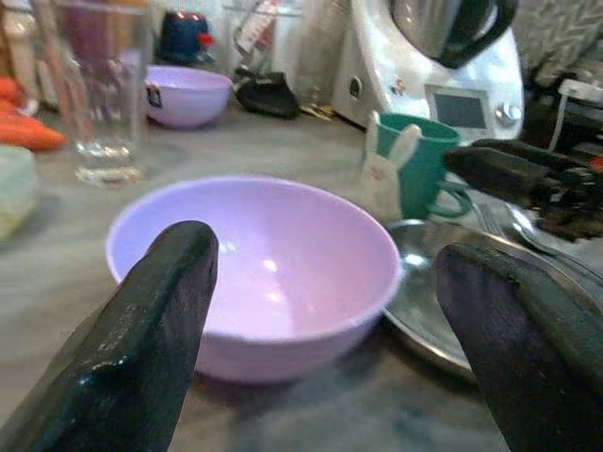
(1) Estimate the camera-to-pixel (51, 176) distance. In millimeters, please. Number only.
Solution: 352
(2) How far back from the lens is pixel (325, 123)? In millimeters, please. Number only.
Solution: 652
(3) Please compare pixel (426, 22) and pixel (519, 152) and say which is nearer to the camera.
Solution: pixel (519, 152)
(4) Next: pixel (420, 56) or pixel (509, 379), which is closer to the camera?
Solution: pixel (509, 379)
